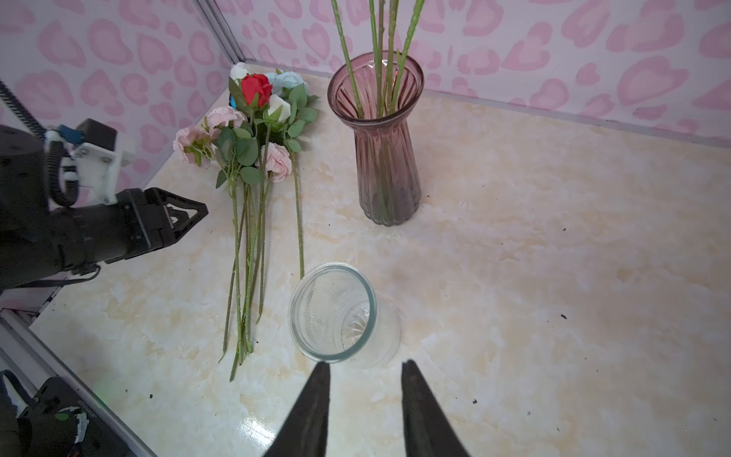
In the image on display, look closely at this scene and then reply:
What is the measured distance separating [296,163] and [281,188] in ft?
0.195

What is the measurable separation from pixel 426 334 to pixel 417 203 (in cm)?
18.1

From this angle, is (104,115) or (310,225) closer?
(310,225)

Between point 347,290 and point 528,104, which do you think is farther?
point 528,104

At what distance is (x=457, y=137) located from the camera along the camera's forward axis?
1.559ft

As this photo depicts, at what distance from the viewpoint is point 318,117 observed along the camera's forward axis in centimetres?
56.5

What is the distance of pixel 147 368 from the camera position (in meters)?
0.396

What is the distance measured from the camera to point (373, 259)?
40.5 centimetres

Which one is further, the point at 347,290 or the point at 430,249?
the point at 430,249

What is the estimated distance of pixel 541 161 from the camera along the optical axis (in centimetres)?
42.5

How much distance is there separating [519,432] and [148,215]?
47.5 centimetres

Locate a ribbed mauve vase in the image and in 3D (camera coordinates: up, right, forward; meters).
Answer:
[385, 158], at (0.077, 0.026, 0.296)

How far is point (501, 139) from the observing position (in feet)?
1.497

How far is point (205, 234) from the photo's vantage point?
19.10 inches

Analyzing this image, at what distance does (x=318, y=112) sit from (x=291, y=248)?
30.5cm

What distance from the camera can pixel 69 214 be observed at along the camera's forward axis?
0.244 metres

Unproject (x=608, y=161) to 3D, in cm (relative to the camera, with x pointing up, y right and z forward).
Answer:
(10.2, 39.1, 40.7)

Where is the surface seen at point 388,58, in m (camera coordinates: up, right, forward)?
(0.164, 0.027, 0.262)

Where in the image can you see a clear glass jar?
(340, 316)
